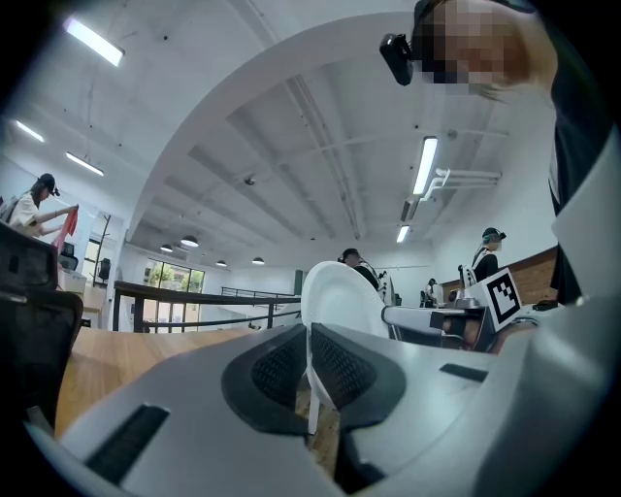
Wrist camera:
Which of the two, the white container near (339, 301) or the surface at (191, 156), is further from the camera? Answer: surface at (191, 156)
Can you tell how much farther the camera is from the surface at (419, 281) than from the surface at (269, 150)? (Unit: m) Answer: 2.06
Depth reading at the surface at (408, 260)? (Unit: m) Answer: 4.92
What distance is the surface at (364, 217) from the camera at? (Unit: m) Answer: 4.46
